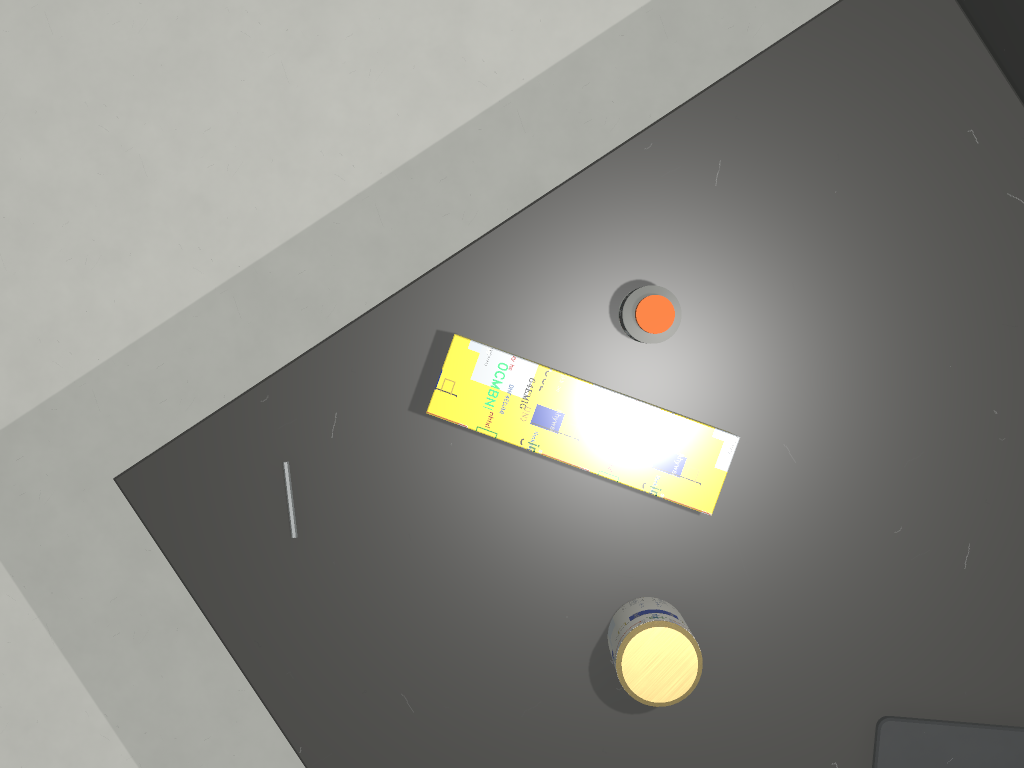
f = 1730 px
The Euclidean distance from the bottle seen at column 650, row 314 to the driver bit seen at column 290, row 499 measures 0.3 m.
